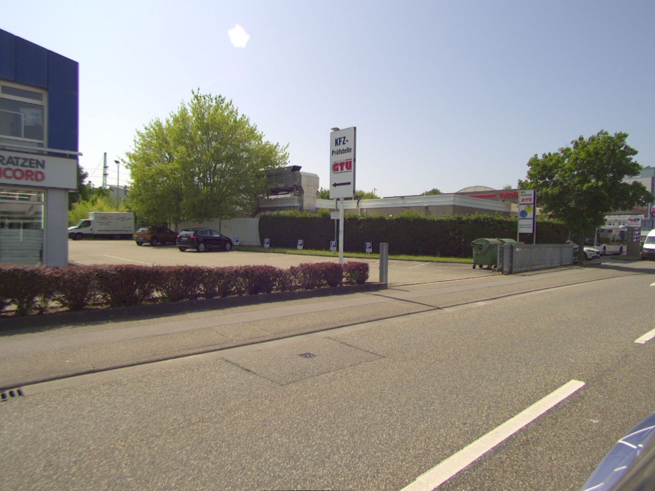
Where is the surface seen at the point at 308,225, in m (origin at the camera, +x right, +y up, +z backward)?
(-1.48, 1.46, -30.92)

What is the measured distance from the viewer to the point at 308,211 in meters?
31.1

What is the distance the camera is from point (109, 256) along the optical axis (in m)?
22.1

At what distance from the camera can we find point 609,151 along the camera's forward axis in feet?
80.7

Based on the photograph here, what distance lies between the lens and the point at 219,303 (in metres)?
7.95

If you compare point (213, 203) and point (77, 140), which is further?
point (213, 203)

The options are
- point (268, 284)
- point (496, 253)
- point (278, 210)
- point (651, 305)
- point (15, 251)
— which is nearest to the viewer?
point (268, 284)

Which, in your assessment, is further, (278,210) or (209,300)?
(278,210)

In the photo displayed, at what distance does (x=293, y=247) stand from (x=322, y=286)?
20.8 m

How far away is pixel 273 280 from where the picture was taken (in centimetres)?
921

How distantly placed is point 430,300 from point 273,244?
2310 centimetres

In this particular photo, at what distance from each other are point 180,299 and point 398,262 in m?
16.9

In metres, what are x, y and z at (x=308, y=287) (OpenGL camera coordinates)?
(-0.49, -1.02, -10.37)

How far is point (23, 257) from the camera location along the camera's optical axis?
39.3ft

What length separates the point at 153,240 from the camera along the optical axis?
31.9m

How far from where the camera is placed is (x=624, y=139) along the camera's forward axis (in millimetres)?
25708

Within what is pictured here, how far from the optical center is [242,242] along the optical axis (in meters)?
34.0

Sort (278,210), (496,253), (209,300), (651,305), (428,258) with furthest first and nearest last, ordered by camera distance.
(278,210) > (428,258) > (496,253) > (651,305) > (209,300)

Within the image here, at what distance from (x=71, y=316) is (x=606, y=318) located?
981 centimetres

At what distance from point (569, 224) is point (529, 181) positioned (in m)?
3.77

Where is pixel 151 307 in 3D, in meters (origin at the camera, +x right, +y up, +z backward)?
(-3.12, -1.06, -7.02)

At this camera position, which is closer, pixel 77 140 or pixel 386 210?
pixel 77 140

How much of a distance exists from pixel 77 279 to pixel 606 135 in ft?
92.5
